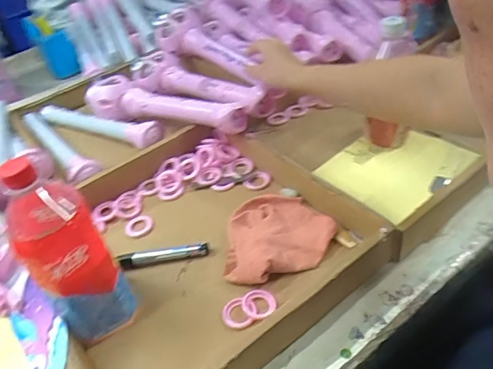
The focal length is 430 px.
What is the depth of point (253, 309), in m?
0.48
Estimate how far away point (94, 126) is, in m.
0.77
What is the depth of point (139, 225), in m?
0.61
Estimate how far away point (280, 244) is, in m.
0.53
